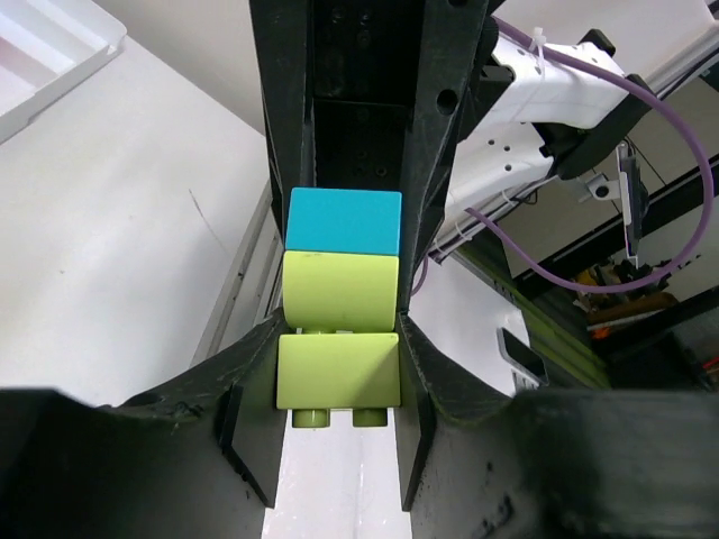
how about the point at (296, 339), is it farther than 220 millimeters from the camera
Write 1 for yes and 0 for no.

0

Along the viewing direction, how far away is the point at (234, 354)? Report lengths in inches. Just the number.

4.0

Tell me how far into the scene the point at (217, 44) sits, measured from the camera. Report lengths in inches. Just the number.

26.3

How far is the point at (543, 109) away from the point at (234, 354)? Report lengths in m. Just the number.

0.364

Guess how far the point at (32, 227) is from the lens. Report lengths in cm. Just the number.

39.0

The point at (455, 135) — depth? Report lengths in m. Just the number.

0.183

